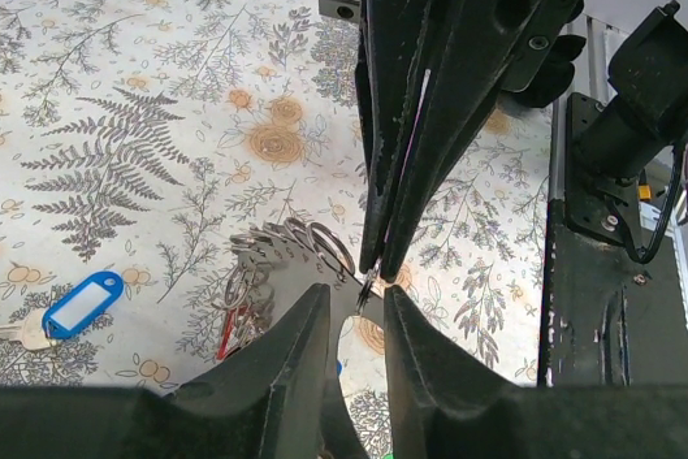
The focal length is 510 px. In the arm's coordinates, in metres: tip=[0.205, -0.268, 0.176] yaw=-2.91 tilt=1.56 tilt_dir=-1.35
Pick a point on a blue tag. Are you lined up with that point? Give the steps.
Blue tag: pixel (95, 294)
Where the gripper would land if it went straight down: (281, 448)
Offset right in the image ~ -0.117 m
Offset up in the image ~ 0.076 m
Image right, in the arm's axes = (cos(yaw), sin(yaw)) = (cos(-2.91), sin(-2.91)) = (-0.973, -0.230)
Image up, in the arm's axes = (-sin(yaw), cos(yaw)) = (0.230, -0.973)
Move = offset right * image right + offset up * image up = -0.117 * (-0.973, -0.230) + 0.076 * (0.230, -0.973) = (0.131, -0.047) m
New position = tip + move = (0.205, -0.268) + (0.131, -0.047) = (0.336, -0.315) m
Distance to move = sqrt(0.131**2 + (-0.047)**2) = 0.139 m
Lined up (within 0.02 m)? 0.139 >= 0.02, so no
